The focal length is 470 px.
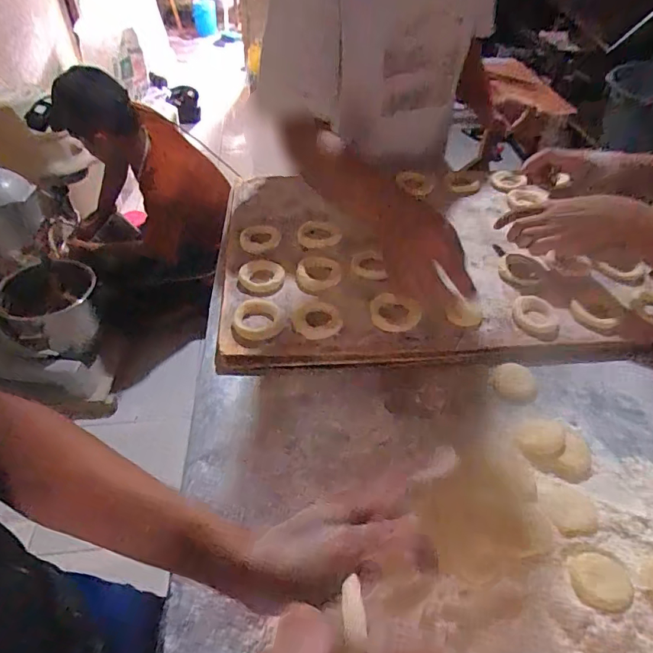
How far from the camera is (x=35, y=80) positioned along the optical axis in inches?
89.86

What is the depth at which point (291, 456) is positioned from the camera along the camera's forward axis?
0.486 m

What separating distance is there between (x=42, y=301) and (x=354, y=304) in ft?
4.047

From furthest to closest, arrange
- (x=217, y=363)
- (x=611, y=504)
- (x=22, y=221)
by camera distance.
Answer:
(x=22, y=221) > (x=217, y=363) > (x=611, y=504)

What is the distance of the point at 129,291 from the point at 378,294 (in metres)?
1.399

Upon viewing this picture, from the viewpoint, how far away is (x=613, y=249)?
2.177 ft

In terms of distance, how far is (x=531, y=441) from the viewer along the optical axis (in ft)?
1.664

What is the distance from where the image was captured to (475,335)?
1.978ft

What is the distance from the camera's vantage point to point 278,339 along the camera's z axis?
22.72 inches

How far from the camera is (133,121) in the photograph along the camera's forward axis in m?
1.268

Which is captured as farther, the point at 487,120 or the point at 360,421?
the point at 487,120

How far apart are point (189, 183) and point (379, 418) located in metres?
1.246

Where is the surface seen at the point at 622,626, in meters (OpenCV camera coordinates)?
(0.238, 0.241, 0.378)

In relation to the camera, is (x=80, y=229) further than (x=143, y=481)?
Yes

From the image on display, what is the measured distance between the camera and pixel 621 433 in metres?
0.530

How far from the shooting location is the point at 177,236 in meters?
1.641

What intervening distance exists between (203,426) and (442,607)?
0.913 feet

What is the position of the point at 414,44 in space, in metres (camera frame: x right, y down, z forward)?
(0.132, -0.424, 0.708)

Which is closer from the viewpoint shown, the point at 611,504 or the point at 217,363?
the point at 611,504

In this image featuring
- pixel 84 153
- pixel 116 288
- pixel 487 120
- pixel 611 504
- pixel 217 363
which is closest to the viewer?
pixel 611 504

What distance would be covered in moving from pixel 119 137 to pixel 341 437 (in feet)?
3.840

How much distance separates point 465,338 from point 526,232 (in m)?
0.191

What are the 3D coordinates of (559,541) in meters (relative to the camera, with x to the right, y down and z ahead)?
(0.208, 0.192, 0.421)
